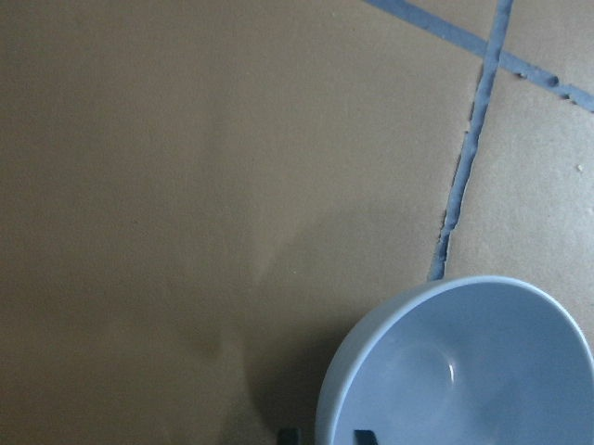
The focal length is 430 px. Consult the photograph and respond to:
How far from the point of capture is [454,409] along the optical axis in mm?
232

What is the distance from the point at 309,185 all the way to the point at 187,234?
2.85 inches

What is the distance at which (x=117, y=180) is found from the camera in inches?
8.39

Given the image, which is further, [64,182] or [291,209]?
[291,209]

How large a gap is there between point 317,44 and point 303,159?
0.07 metres

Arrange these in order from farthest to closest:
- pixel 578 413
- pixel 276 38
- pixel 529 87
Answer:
1. pixel 529 87
2. pixel 276 38
3. pixel 578 413

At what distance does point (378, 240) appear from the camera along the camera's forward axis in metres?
0.26

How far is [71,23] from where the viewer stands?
20.5 centimetres

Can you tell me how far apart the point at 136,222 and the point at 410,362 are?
0.520 ft

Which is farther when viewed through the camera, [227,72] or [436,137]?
[436,137]

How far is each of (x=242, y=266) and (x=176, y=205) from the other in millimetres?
46

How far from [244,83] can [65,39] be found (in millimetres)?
87

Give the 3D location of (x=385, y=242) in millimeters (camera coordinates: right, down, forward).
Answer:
(52, 10, 256)

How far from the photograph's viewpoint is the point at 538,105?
28.3cm

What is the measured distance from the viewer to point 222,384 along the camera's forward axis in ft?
0.72

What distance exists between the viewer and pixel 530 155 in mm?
282

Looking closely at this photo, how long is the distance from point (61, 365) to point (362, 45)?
9.04 inches

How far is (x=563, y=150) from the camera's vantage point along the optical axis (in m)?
0.29

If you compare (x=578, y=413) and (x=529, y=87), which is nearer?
(x=578, y=413)

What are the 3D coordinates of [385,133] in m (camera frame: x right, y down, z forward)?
(0.053, -0.055, 0.258)

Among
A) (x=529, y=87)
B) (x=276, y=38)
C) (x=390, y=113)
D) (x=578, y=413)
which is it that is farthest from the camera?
(x=529, y=87)

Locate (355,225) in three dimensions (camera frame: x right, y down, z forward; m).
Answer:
(0.033, 0.000, 0.250)

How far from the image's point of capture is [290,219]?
0.24m
